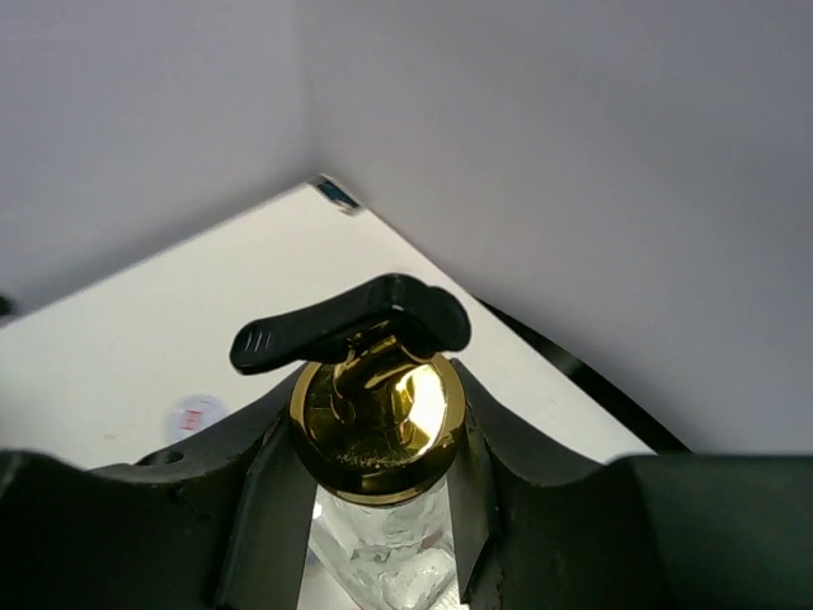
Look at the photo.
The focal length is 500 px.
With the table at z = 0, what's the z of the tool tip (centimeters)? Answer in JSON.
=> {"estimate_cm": 43.9}
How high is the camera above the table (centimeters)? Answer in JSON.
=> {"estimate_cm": 56.7}
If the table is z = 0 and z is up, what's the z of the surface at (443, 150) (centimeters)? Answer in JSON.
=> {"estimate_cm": 17.9}
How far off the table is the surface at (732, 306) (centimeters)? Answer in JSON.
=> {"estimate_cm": 21.0}
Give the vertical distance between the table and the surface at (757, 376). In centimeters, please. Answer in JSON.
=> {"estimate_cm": 15.6}
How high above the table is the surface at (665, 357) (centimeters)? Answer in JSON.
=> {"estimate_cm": 9.7}
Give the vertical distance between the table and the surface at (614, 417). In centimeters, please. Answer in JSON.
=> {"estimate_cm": 0.0}
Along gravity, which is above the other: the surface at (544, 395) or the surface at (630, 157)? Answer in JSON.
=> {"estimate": "surface at (630, 157)"}
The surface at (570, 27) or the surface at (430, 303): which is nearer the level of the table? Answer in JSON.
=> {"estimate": "surface at (570, 27)"}
